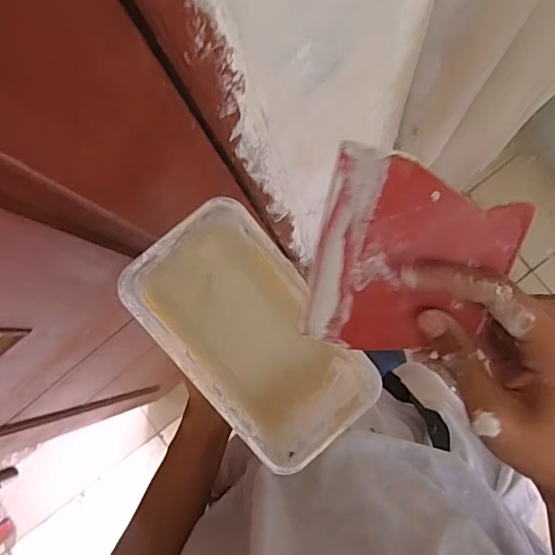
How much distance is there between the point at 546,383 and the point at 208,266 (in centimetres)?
32.7

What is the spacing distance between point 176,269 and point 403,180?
280 millimetres

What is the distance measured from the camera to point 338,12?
37.6 centimetres

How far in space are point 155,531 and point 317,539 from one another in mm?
169

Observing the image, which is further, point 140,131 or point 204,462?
point 204,462

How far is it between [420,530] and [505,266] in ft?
0.69

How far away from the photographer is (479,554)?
14.46 inches

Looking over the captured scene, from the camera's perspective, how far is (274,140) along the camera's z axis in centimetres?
49.6

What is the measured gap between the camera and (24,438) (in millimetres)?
842

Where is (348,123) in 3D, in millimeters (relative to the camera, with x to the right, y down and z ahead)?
(84, -183, 592)

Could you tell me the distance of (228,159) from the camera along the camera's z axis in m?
0.48

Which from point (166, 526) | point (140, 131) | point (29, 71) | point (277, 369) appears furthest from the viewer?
point (277, 369)

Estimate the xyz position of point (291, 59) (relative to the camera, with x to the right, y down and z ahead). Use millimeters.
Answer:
(11, -172, 392)

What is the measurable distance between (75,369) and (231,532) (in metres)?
0.42

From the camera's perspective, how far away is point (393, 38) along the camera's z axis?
1.594ft

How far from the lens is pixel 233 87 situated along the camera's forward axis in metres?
0.37

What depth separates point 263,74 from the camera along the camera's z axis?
1.259 ft

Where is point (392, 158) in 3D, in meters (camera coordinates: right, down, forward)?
(0.063, -0.065, 0.271)

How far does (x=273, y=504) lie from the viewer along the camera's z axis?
14.83 inches

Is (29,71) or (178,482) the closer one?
(29,71)

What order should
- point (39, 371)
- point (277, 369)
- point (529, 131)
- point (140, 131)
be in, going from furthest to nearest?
1. point (529, 131)
2. point (39, 371)
3. point (277, 369)
4. point (140, 131)

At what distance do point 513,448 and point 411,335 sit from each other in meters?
0.08

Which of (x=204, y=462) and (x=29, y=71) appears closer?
(x=29, y=71)
